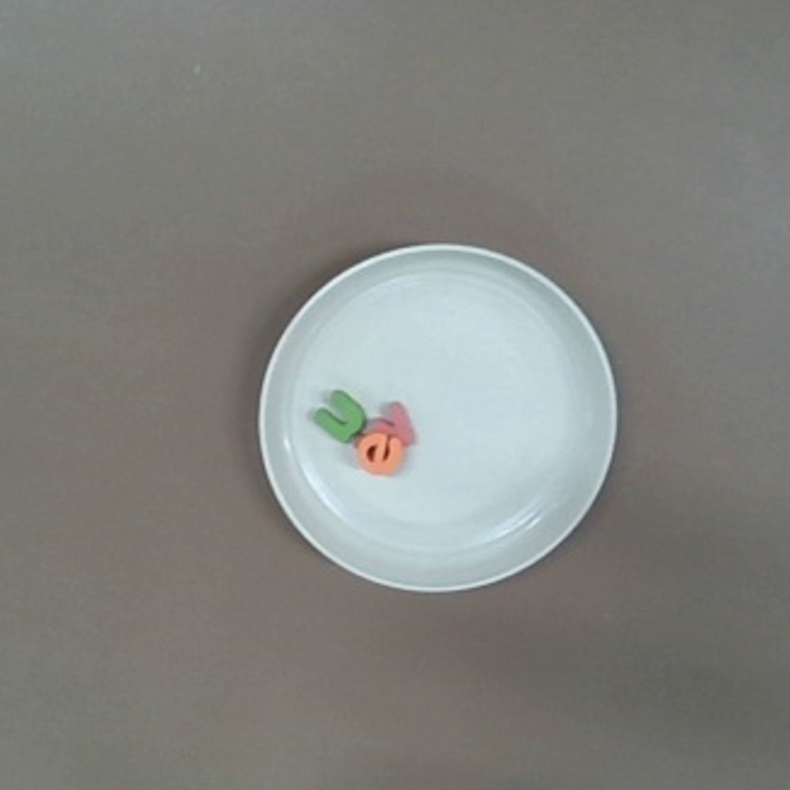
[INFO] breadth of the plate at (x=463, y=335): 19.7 centimetres.
